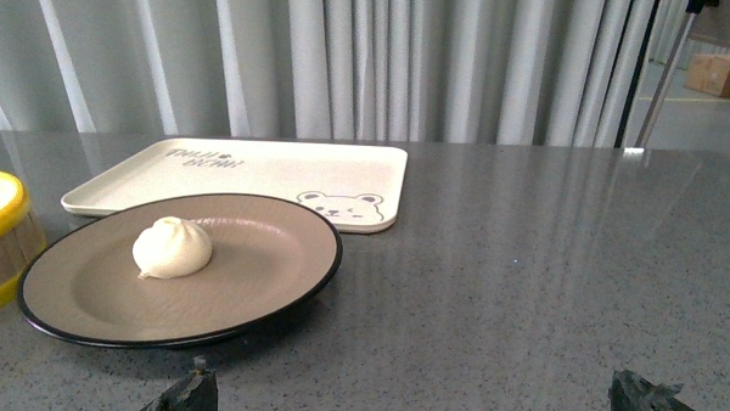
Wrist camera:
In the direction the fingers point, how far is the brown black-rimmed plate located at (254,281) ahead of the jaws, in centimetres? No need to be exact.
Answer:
about 24 cm
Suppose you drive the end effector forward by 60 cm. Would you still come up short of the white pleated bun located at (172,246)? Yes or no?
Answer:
no
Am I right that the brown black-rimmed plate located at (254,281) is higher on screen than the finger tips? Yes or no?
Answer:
yes
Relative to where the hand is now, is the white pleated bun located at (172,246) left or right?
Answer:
left
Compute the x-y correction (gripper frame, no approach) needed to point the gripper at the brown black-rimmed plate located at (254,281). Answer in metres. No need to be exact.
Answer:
left 0.09 m and down 0.12 m
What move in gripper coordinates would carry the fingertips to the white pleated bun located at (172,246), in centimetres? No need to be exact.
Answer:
left 15 cm, down 9 cm and forward 25 cm
